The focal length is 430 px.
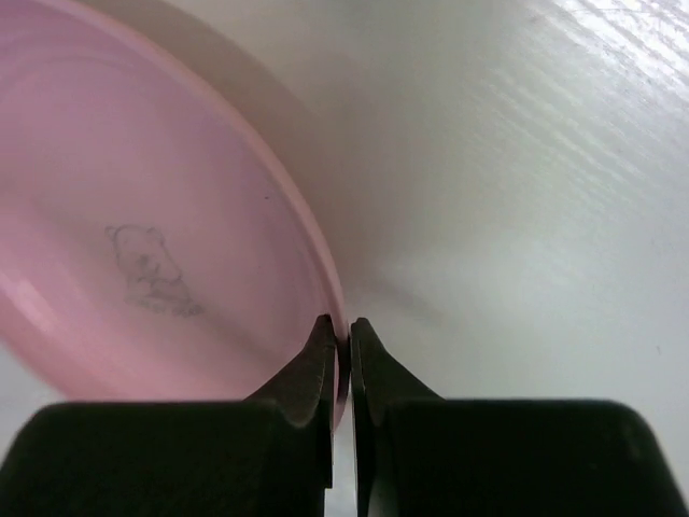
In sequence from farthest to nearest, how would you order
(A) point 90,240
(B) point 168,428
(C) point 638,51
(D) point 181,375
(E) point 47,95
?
(D) point 181,375 > (A) point 90,240 > (E) point 47,95 > (C) point 638,51 > (B) point 168,428

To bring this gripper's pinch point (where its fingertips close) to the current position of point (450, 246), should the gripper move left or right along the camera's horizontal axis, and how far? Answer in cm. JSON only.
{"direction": "right", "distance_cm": 3.7}

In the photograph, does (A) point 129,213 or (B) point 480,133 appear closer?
(B) point 480,133

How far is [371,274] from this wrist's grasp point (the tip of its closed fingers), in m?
0.03

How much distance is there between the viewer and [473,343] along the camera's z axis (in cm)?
17.2

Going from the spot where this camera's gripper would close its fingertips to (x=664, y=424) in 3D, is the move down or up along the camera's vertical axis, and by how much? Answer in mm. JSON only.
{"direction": "down", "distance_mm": 45}

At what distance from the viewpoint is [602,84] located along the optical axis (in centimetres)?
11.2

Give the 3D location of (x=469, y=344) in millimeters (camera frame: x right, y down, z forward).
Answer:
(48, 33, 173)

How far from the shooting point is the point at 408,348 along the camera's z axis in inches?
7.16

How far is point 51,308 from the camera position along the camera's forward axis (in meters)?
0.19

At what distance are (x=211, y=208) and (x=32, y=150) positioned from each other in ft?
0.23

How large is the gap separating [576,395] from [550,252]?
0.239ft

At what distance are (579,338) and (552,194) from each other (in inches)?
2.44

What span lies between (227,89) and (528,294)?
125mm

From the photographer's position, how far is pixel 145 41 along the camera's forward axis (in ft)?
0.43

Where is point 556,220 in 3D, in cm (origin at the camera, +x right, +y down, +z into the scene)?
(6.5, -1.4, 13.5)

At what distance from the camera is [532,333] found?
6.40 inches

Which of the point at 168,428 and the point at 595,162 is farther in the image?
the point at 595,162

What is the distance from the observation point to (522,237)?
0.464ft

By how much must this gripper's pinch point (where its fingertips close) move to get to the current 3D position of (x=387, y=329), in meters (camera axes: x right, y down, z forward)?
(0.017, 0.006, 0.029)

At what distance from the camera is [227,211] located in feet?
0.48

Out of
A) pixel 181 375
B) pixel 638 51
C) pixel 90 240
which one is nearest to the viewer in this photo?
pixel 638 51

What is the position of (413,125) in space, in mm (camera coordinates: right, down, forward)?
(19, -42, 130)

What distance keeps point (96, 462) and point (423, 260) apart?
0.13 meters

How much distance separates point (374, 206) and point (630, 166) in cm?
7.8

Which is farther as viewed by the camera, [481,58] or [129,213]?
[129,213]

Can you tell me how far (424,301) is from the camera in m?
0.17
